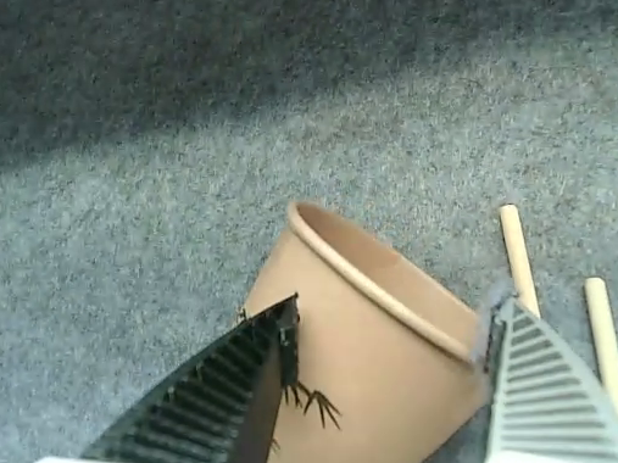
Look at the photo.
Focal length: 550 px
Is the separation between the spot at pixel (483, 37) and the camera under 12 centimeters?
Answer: No.
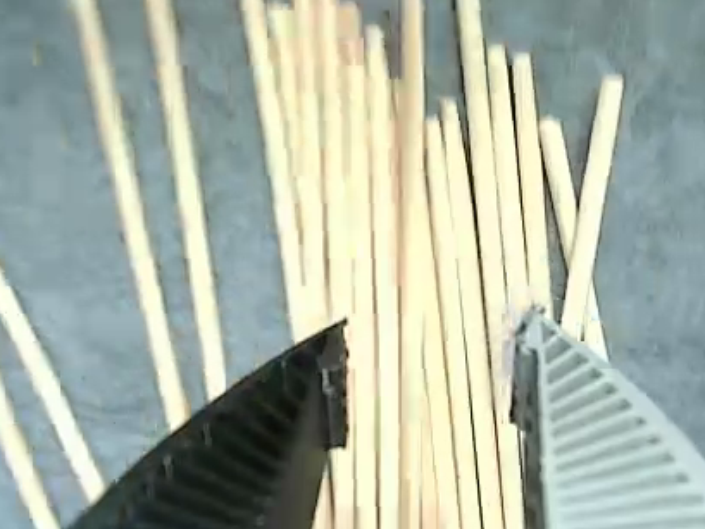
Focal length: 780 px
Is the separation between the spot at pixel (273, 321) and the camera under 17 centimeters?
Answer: No.
